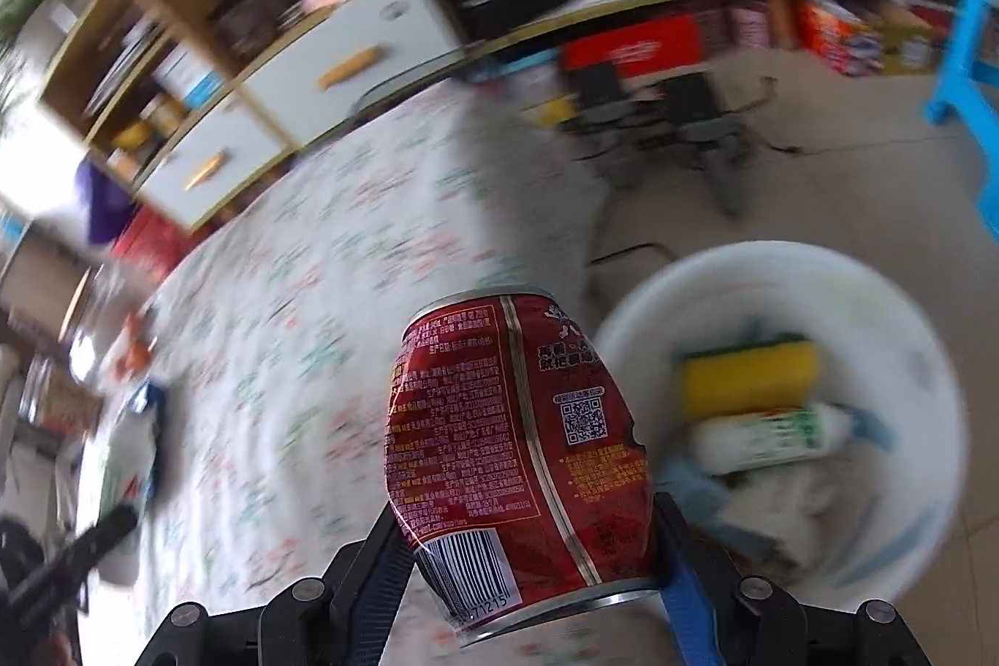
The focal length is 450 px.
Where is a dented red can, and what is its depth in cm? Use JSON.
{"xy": [519, 456], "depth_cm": 10.3}
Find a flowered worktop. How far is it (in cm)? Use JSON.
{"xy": [296, 340], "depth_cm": 28.1}
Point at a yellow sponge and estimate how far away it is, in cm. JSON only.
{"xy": [748, 373], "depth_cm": 24.9}
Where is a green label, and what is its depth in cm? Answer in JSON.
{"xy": [771, 436], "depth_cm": 25.0}
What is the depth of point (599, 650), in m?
0.152
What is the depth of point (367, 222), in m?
0.300
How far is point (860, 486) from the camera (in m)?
0.231
